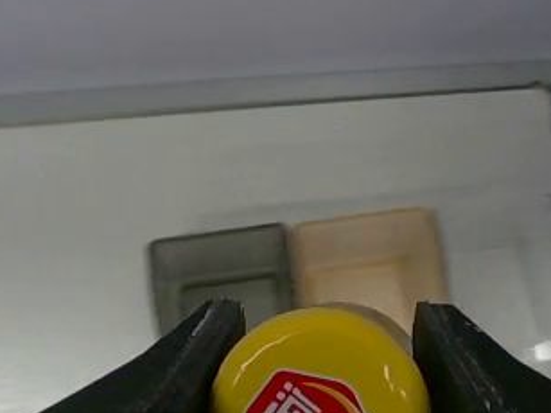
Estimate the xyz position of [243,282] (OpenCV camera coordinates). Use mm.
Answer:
(-20, 49, 454)

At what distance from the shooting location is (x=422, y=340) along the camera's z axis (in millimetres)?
111

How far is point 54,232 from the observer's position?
0.475 m

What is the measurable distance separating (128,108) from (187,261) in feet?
0.492

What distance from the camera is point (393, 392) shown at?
0.092 m

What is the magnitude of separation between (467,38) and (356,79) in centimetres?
8.7

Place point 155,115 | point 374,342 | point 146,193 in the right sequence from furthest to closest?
point 155,115 → point 146,193 → point 374,342

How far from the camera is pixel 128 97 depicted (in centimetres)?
52.6

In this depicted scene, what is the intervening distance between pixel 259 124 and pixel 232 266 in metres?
0.115

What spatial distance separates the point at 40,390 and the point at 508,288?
0.986ft

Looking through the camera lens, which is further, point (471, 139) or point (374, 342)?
point (471, 139)

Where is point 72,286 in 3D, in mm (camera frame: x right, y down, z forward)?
(-128, 51, 460)

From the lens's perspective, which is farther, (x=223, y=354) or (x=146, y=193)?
(x=146, y=193)

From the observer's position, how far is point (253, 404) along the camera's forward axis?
88 millimetres

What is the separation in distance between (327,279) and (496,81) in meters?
0.211

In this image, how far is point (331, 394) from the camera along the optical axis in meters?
0.092

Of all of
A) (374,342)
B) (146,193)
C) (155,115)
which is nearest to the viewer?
(374,342)

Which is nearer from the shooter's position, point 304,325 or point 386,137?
point 304,325

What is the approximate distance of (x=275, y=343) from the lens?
95 mm

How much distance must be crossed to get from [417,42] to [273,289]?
0.690 feet

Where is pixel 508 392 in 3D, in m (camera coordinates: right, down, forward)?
(0.029, 0.023, 0.084)

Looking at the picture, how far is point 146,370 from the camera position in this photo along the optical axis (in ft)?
0.318

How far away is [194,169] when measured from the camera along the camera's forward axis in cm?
49.2
